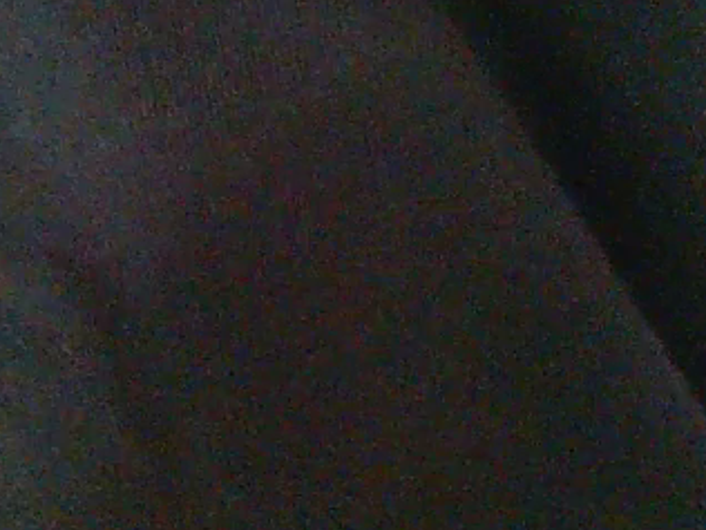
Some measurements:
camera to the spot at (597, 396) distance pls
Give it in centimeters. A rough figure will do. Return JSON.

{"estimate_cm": 10}

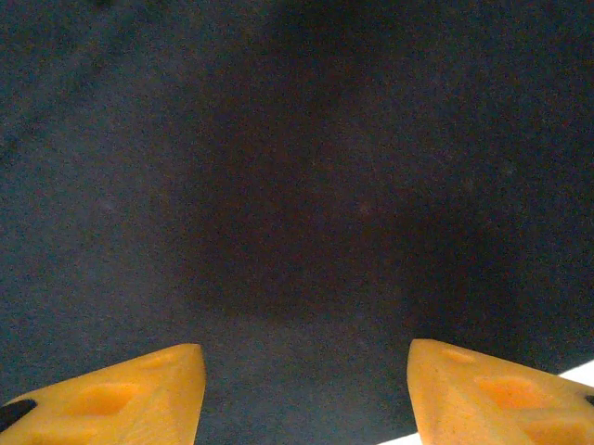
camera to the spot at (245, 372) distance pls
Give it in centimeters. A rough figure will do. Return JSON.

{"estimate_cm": 12}

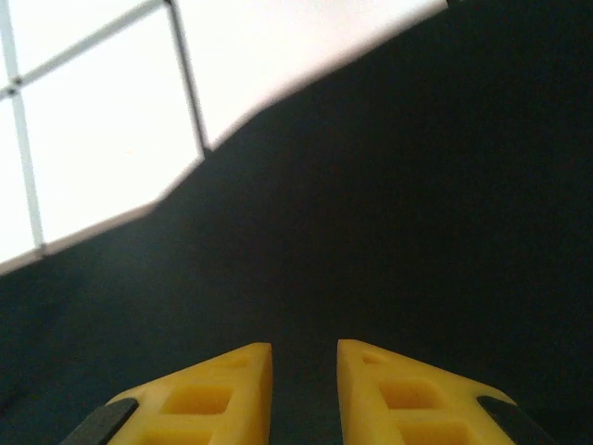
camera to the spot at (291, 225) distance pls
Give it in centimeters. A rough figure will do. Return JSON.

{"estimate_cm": 13}

